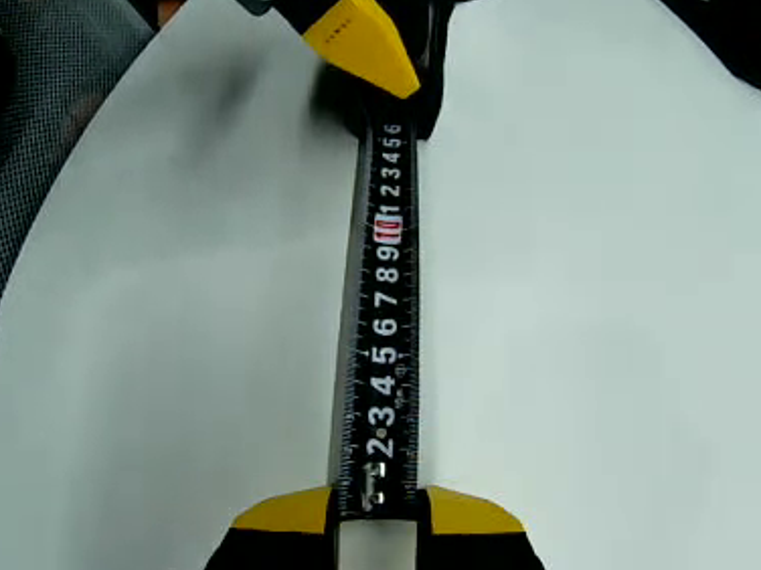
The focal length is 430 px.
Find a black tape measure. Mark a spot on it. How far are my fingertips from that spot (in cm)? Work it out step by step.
Where the fingertips would meet: at (390, 472), depth: about 12.5 cm
Black tape measure: at (381, 391), depth: about 12.3 cm
Forward = object depth - fingertip depth = 12.3 - 12.5 = -0.2 cm
Right of the fingertips: about -0.3 cm
Down from the fingertips: about -2.8 cm
Total distance = sqrt(forward^2 + right^2 + down^2) = sqrt((-0.2)^2 + (-0.3)^2 + (-2.8)^2) = 2.8 cm
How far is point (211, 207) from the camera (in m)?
0.185
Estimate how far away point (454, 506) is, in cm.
9.3
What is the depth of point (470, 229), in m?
0.180
